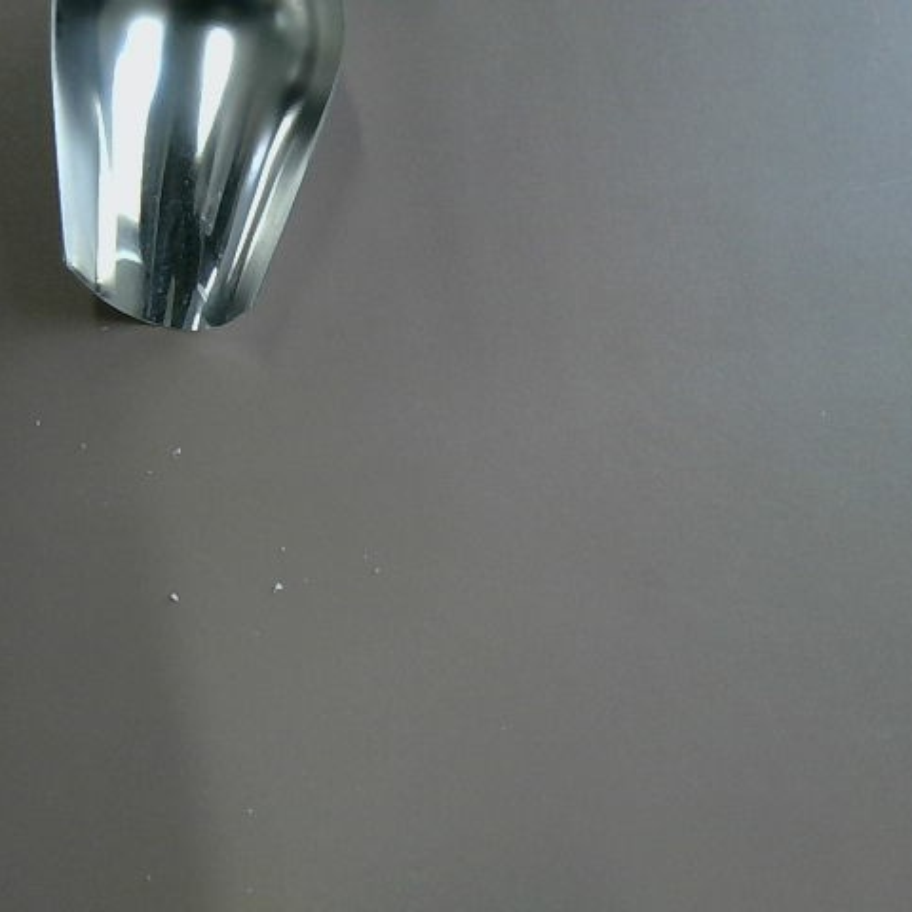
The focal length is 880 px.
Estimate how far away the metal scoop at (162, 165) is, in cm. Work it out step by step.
Actual size ≈ 8.4 cm
Opposite edges: (57, 165), (304, 165)
Size in pixels = 304 − 57 = 247 px
Depth = focal length × actual size ÷ size in pixels = 880 × 8.4 ÷ 247 = 29.9 cm
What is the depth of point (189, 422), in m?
0.33
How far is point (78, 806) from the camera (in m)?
0.34
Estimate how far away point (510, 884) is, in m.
0.34
